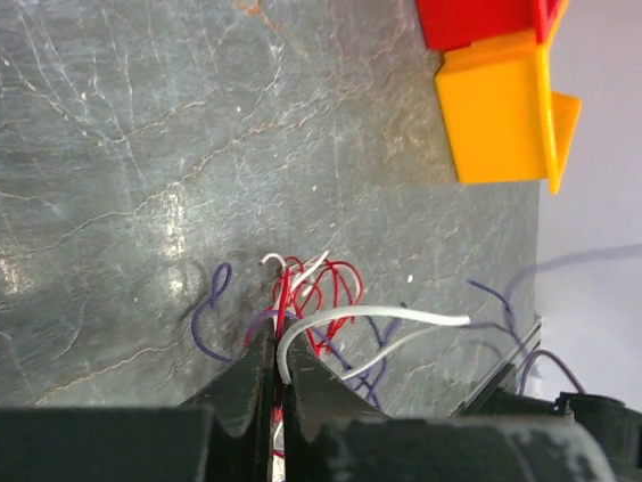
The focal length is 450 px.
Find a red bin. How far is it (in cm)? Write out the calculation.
Location: (453, 23)
Edge pixels: (422, 25), (551, 25)
Span in pixels = 551 - 422 = 129 px
Actual span ≈ 8.1 cm
Distance from the camera = focal length * actual span / span in pixels = 450 * 8.1 / 129 = 28.3 cm
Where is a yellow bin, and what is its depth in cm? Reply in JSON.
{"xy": [511, 125], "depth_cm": 33.3}
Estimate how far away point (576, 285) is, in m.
0.697
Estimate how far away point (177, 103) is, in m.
0.167
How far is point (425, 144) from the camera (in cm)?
34.1
